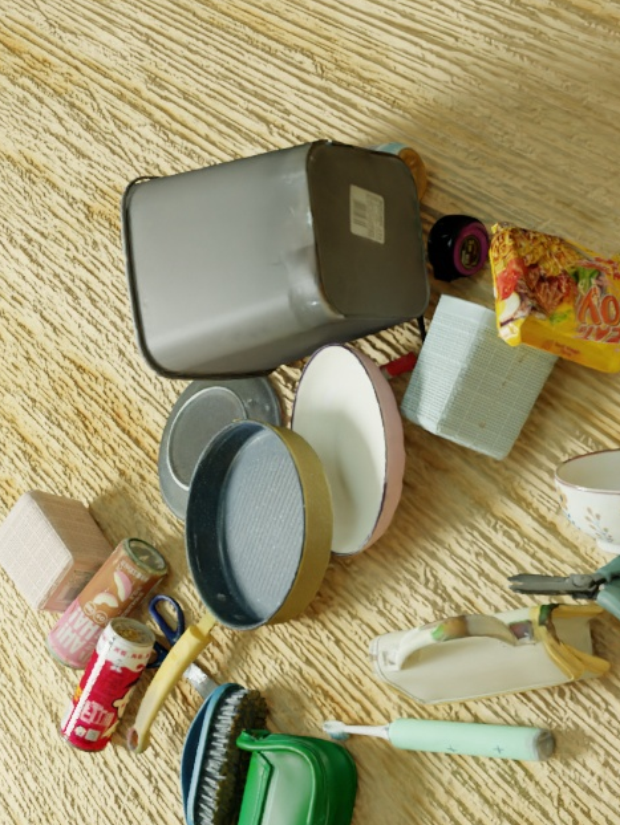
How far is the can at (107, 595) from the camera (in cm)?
127.4
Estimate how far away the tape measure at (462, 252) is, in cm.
111.1
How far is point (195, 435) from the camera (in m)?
1.25
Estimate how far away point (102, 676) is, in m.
1.21
